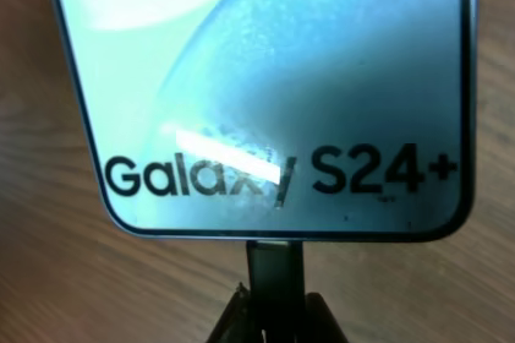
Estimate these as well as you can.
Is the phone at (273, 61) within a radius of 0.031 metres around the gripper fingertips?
No
